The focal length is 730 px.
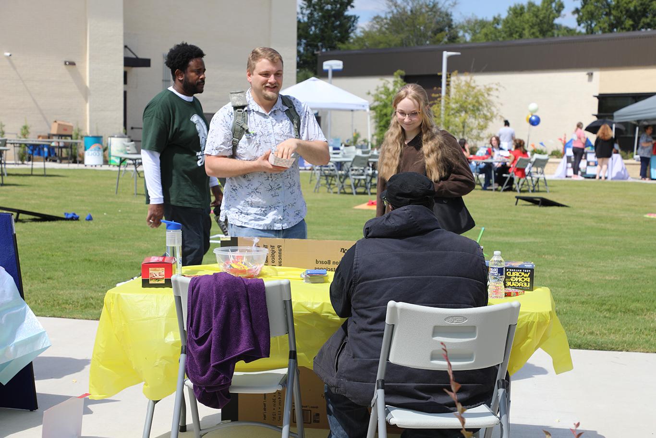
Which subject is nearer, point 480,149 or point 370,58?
point 480,149

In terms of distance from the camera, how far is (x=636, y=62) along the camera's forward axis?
108 ft

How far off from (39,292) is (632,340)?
16.6ft

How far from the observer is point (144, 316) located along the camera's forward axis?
335 centimetres

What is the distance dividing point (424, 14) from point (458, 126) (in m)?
39.1

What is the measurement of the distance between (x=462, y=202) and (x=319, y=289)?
1.35 m

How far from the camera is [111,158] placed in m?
26.9

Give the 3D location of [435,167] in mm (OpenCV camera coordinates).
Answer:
(629, -303, 4246)

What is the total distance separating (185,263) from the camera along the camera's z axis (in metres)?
4.80

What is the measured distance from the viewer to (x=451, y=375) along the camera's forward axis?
1.38 m

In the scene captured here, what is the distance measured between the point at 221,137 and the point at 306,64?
59207mm

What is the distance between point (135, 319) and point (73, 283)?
4.04 metres

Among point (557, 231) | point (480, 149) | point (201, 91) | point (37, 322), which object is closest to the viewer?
point (37, 322)

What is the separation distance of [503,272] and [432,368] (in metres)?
0.98

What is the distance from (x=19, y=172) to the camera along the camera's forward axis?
830 inches

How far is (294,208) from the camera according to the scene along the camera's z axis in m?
4.20

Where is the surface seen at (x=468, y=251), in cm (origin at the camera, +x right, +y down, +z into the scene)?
(56, 13, 290)

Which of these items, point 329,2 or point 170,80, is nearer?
point 170,80

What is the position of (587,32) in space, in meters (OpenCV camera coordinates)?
(21.58, -15.45, 60.47)

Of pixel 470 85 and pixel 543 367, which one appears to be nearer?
pixel 543 367

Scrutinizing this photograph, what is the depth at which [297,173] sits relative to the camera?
4195mm

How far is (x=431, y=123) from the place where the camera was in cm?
437

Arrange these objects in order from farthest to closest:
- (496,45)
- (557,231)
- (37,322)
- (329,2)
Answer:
(329,2) > (496,45) > (557,231) > (37,322)
